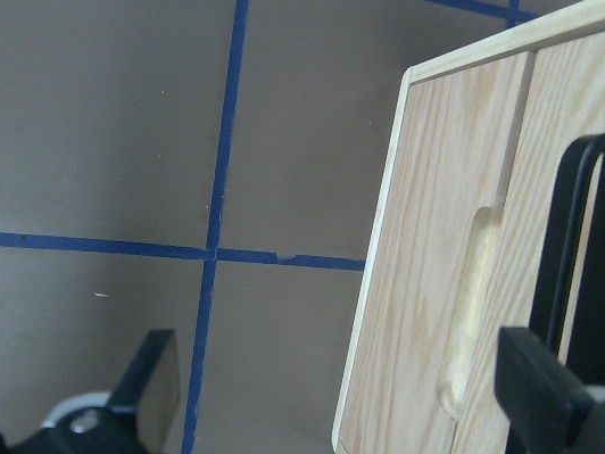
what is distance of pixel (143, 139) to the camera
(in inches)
15.8 in
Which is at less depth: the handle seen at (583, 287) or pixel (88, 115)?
the handle seen at (583, 287)
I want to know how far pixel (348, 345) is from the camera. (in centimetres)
46.8 cm
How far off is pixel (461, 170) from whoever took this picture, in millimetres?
342 mm
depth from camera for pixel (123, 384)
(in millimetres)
116 mm
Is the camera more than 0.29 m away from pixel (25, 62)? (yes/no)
yes
